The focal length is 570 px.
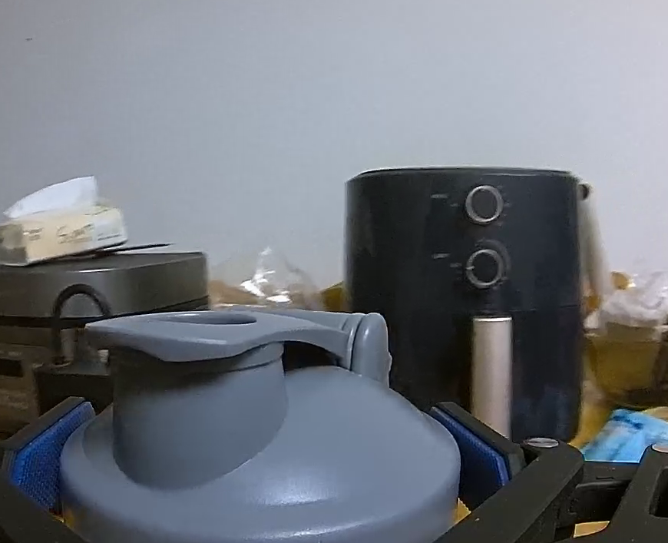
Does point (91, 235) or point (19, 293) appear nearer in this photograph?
point (19, 293)

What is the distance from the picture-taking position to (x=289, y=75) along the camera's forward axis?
97.6cm

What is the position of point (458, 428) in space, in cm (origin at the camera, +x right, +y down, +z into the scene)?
(2.8, 3.4, 11.9)

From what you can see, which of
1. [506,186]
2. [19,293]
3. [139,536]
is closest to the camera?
[139,536]

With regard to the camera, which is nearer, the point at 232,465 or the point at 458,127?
the point at 232,465

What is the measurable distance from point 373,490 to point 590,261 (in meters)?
0.687

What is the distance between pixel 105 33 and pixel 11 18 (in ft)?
0.827

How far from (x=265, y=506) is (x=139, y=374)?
3.1 centimetres

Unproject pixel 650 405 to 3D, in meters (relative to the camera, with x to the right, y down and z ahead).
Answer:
(0.420, 0.170, 0.653)

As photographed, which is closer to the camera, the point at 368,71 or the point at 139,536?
the point at 139,536

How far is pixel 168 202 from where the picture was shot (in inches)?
39.43

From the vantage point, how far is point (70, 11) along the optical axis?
3.257 feet

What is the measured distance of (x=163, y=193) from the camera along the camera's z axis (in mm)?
1001

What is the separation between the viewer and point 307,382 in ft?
0.349

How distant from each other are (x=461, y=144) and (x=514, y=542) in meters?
0.950

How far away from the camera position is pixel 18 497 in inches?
2.84

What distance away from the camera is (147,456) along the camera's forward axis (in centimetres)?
9.0

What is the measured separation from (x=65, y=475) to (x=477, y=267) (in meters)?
0.453

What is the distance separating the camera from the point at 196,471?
0.290 ft

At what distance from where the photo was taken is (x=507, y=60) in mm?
948

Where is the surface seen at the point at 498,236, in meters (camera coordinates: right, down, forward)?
(0.153, -0.032, 0.513)

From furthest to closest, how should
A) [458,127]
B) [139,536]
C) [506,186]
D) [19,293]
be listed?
[458,127] → [506,186] → [19,293] → [139,536]

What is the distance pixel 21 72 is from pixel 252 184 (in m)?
0.562
